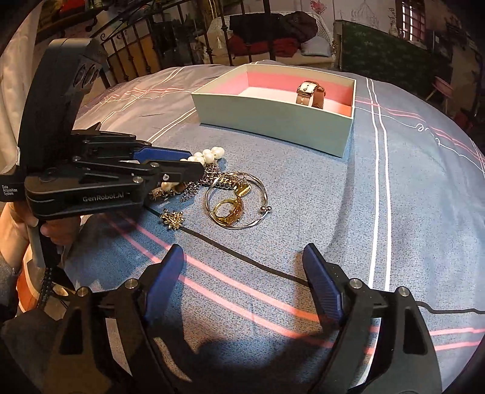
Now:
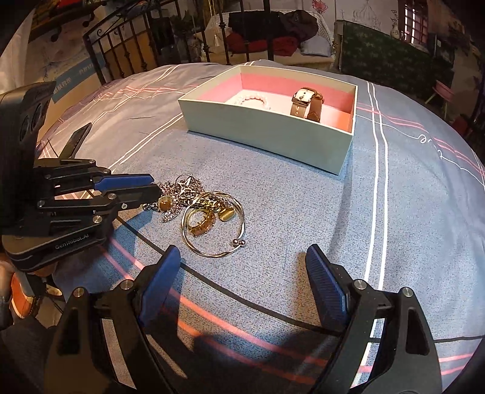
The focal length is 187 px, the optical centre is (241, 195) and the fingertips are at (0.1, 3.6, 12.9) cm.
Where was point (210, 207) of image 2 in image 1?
[227, 185]
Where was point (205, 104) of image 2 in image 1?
[218, 97]
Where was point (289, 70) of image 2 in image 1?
[292, 67]
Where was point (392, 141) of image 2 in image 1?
[390, 129]
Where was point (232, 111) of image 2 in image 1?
[243, 102]
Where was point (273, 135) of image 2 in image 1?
[281, 122]
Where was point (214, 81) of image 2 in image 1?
[223, 78]
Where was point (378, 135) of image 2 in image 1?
[377, 124]
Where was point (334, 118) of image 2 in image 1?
[336, 109]
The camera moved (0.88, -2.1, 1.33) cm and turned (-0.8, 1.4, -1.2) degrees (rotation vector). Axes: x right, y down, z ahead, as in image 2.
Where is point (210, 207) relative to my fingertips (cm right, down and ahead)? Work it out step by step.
Same point in image 1: (227, 185)
Lens distortion: small
With the camera's turn undone = (227, 185) rotated by (0.8, -1.4, 1.2) degrees = (223, 182)
Disparity in y = 182 - 207 = -25 px
Pixels from centre = 182 - 195 = -13 px
Depth = (focal length × move down - pixels from centre × move ahead) / disparity = (187 × (-2.1) - (-13) × 1.33) / (-25) = (-392.7 - (-17.29)) / (-25) = -375.41 / (-25) = 15.0 cm
Right of the camera = (x - centre x) × depth / focal length = (210 - 241) × 15.0 / 187 = -2.5 cm
Down from the camera = (y - centre y) × depth / focal length = (207 - 195) × 15.0 / 187 = 1.0 cm
Offset = (right, down, depth) - fingertips = (-2.5, 1.0, 15.0) - (0.1, 3.6, 12.9) = (-2.6, -2.6, 2.1) cm
Would the fingertips close on that exact spot? no
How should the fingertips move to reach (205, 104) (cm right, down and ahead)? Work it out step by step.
Same point in image 1: (218, 97)
Lens distortion: too large to triangulate
Depth by eye ≈ 18.4 cm
Right of the camera ≈ -4.0 cm
Down from the camera ≈ -10.0 cm
Offset = (right, down, depth) - fingertips = (-4.0, -10.0, 18.4) - (0.1, 3.6, 12.9) = (-4.1, -13.6, 5.5) cm
Would the fingertips close on that exact spot? no
